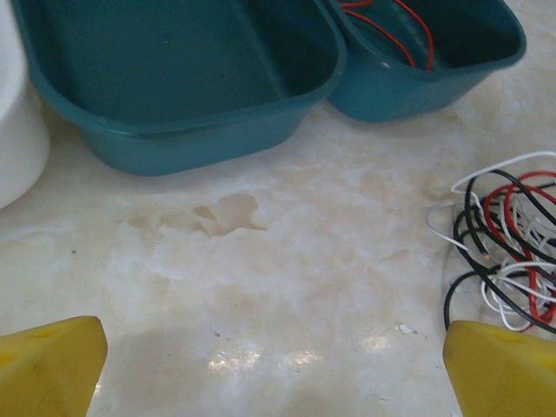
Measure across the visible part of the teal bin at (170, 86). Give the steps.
True size ≈ 13.9 cm
Edge pixels: (36, 87), (335, 87)
Size in pixels = 335 - 36 = 299 px
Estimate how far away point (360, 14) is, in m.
0.31
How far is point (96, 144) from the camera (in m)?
0.17
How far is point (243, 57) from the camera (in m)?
0.26
